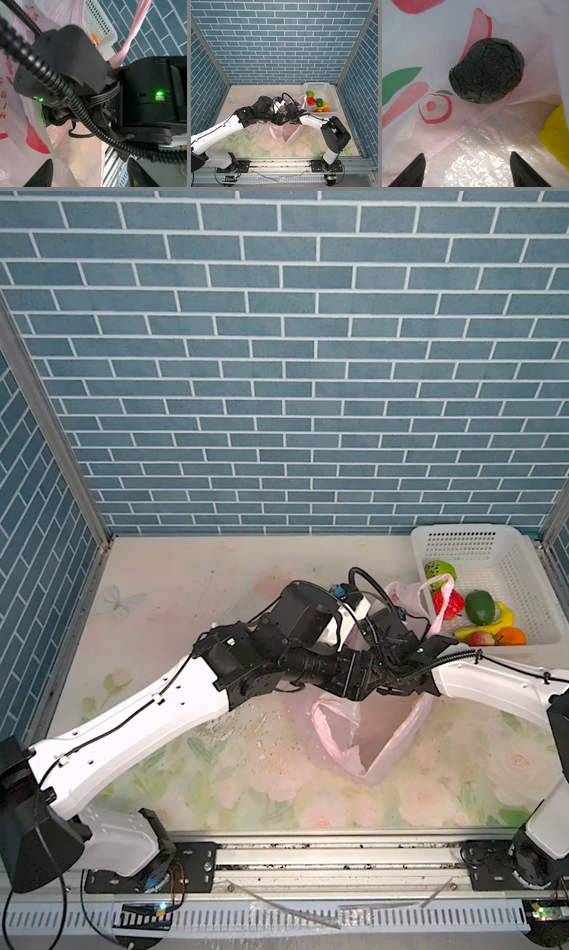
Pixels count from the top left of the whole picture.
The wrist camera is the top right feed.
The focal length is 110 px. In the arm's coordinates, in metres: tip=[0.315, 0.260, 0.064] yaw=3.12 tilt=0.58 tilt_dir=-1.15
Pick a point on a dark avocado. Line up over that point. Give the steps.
Dark avocado: at (486, 70)
Where the gripper would land: (475, 138)
Offset right in the picture ≈ 0.019 m
Offset up in the picture ≈ 0.071 m
Picture right, in the arm's axes = (cos(yaw), sin(yaw)) = (cos(3.12), sin(3.12)) = (-1.000, 0.022)
Picture up, in the arm's axes = (-sin(yaw), cos(yaw)) = (-0.022, -1.000)
Move = offset right · picture right + offset up · picture up = 0.019 · (-1.000, 0.022) + 0.071 · (-0.022, -1.000) = (-0.021, -0.071) m
New position = tip + move = (0.315, 0.260) + (-0.021, -0.071) = (0.294, 0.189) m
Length of the move = √((-0.021)² + (-0.071)²) = 0.074 m
Lined up to begin with (within 0.02 m)? 0.074 ≥ 0.02, so no
